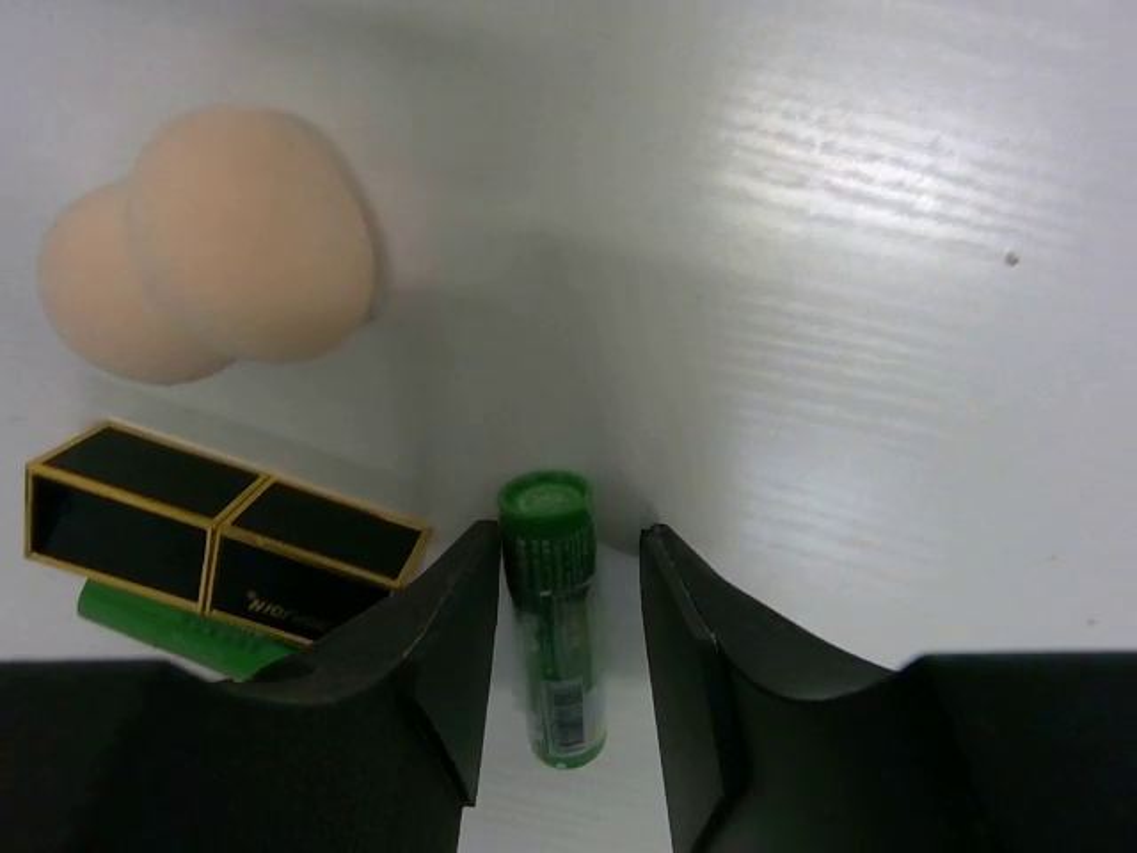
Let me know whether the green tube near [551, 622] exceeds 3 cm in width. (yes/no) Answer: No.
